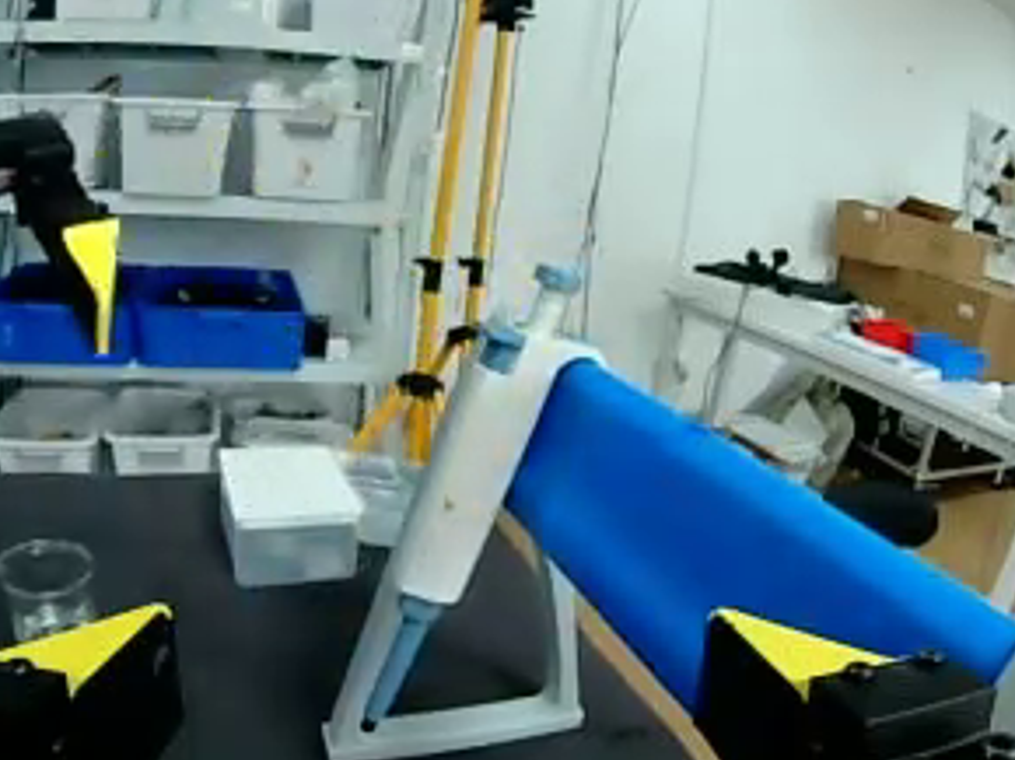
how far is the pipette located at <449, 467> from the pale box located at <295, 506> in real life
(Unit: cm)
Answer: 31.9 centimetres
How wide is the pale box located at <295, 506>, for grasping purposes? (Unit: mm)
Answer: 112 millimetres
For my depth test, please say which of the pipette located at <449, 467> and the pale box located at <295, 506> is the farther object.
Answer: the pale box
